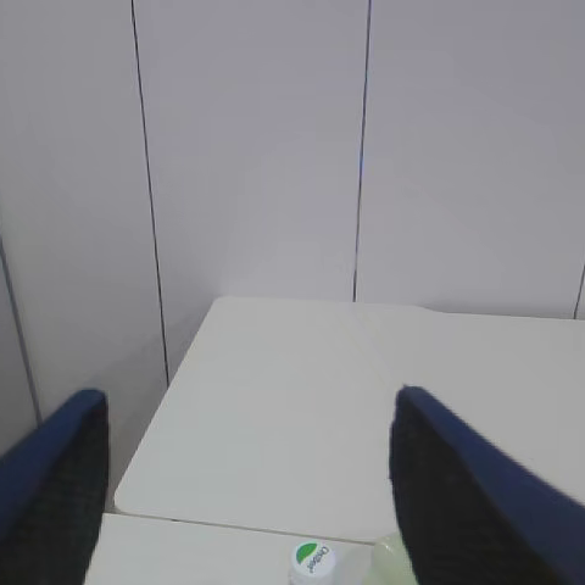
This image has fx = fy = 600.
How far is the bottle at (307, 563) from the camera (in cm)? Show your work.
Actual size ≈ 3.1 cm
Endpoints: (291, 563), (335, 563)
Size in the image = 335 - 291 = 44 px
Distance from the camera = focal length × actual size / size in the image = 600 × 3.1 / 44 = 42.3 cm
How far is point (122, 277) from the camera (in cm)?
123.9
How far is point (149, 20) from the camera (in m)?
1.021
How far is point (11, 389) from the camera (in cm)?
130.8
